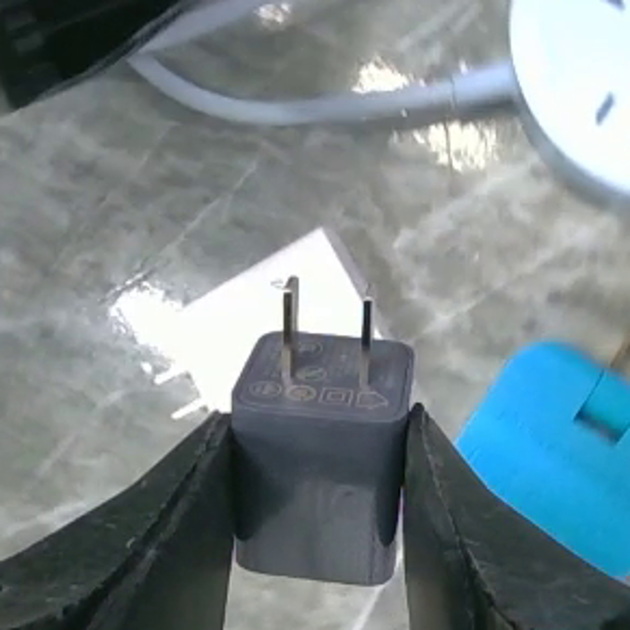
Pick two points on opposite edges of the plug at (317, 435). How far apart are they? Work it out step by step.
Actual size ≈ 4.2 cm
Edge pixels: (305, 578), (327, 335)
Size in pixels = sqrt((327 - 305)^2 + (578 - 335)^2) = 244 px
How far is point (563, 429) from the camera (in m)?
0.251
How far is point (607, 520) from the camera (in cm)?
24.9
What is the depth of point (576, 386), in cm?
25.1
